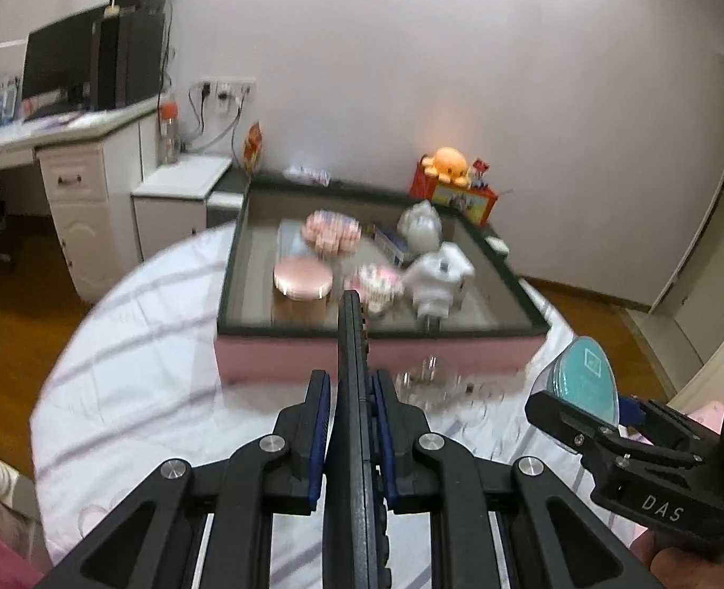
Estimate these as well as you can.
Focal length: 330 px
Can you tell me which is farther away, point (272, 265) or point (202, 152)?
A. point (272, 265)
B. point (202, 152)
B

distance from camera to point (448, 477)?
A. 0.5 inches
B. 1.4 inches
C. 2.5 inches
D. 0.8 inches
C

farther from camera: point (472, 304) or point (483, 112)?
A. point (472, 304)
B. point (483, 112)
B

Which has the lower depth value, point (340, 111) or point (360, 257)?
A. point (340, 111)
B. point (360, 257)
B

Measure the straight-line distance from point (202, 152) to point (483, 112).
A. 91.6 inches
B. 48.7 inches
C. 13.7 inches
D. 25.9 inches
B

